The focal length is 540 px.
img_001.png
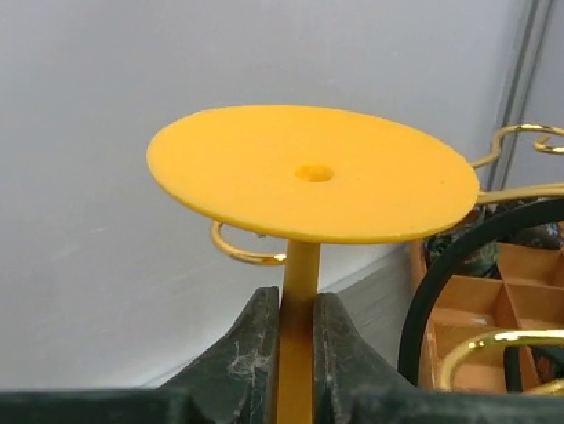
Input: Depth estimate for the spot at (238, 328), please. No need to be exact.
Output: About 11 centimetres.
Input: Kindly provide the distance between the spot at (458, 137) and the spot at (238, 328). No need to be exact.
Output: About 69 centimetres.
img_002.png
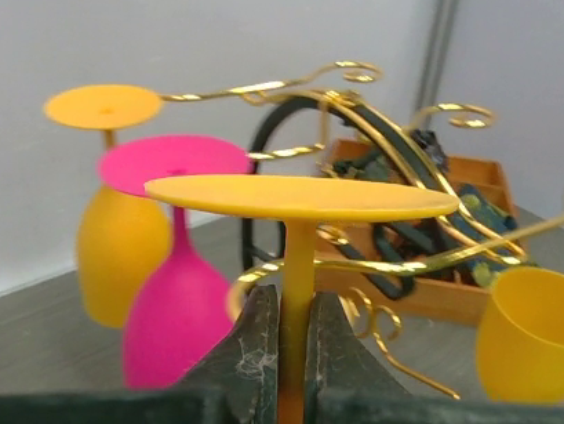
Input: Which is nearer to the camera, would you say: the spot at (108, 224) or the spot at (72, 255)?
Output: The spot at (108, 224).
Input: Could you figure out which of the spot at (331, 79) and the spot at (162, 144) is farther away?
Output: The spot at (331, 79).
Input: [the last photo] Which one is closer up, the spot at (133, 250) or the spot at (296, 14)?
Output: The spot at (133, 250).
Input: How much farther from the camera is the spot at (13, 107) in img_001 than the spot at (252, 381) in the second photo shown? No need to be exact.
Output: 26 centimetres.
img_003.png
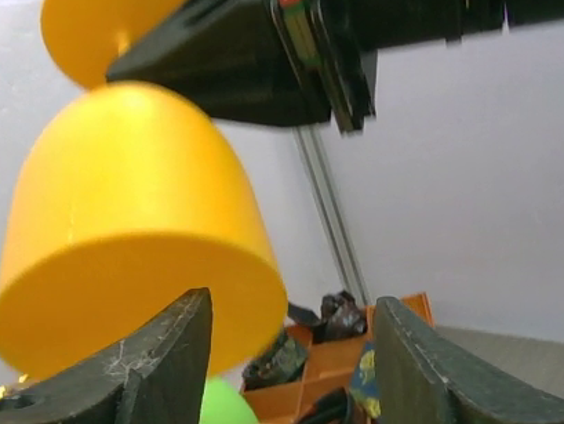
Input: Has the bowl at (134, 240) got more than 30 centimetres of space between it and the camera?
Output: No.
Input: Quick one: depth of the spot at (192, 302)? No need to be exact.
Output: About 13 centimetres.
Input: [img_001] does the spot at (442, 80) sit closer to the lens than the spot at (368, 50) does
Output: No.
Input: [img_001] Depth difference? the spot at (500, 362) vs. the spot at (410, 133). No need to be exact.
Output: About 36 centimetres.
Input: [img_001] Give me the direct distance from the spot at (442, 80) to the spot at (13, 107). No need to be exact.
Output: About 49 centimetres.
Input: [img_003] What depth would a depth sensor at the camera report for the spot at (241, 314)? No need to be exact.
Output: About 16 centimetres.
